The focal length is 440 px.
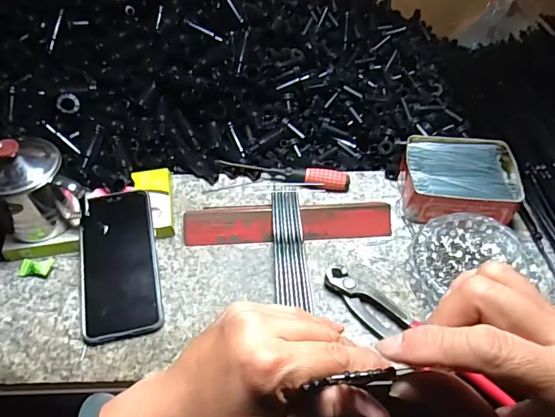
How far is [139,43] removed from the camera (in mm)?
603

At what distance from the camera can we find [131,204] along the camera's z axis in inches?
19.09

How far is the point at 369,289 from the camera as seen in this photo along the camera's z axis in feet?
1.428

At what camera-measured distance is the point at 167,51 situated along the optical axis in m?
0.576

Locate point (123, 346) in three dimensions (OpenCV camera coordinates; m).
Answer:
(-0.146, 0.131, 0.414)

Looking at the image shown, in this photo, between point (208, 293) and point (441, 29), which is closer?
point (208, 293)

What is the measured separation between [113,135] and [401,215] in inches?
14.32

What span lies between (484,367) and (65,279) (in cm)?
42.7

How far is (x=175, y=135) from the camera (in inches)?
23.44

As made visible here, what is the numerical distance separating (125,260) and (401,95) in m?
0.420

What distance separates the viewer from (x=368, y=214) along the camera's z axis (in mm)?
495

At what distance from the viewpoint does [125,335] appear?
417 mm

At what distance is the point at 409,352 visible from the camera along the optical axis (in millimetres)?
176

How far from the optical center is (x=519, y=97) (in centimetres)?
58.1

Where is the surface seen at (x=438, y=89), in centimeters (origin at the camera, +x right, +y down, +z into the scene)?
(22.7, -16.8, 61.7)

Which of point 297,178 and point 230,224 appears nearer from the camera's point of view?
point 230,224

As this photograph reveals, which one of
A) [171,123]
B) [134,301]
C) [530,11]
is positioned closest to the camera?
[134,301]

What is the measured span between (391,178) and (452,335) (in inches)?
15.78

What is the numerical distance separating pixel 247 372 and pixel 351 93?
18.96 inches

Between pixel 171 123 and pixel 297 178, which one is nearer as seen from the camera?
pixel 297 178

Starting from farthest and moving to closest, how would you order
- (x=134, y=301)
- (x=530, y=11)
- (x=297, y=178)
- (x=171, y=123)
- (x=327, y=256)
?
(x=530, y=11) > (x=171, y=123) > (x=297, y=178) > (x=327, y=256) > (x=134, y=301)

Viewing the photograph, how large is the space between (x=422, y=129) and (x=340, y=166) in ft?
0.376

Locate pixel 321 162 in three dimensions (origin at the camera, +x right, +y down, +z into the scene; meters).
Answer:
(0.055, -0.058, 0.553)
